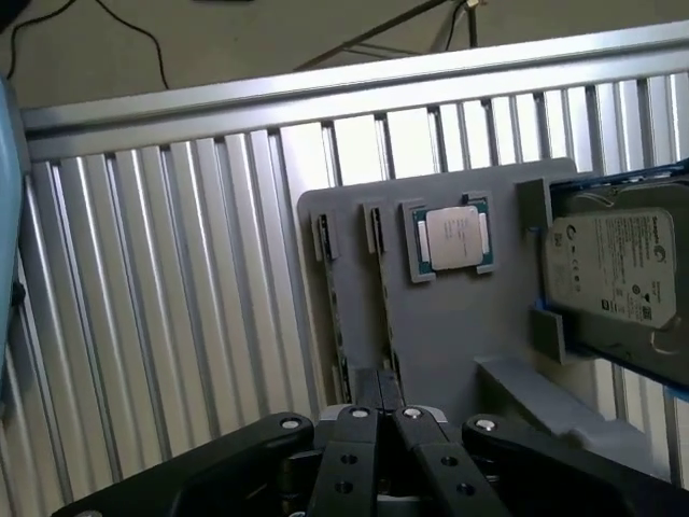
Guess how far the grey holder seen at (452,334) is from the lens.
318 mm, roughly.
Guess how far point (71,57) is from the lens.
1172 mm, roughly.
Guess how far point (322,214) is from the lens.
289 mm, roughly.
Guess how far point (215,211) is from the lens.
318 mm, roughly.
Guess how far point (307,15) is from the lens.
1157 mm, roughly.
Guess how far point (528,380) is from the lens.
273 mm, roughly.
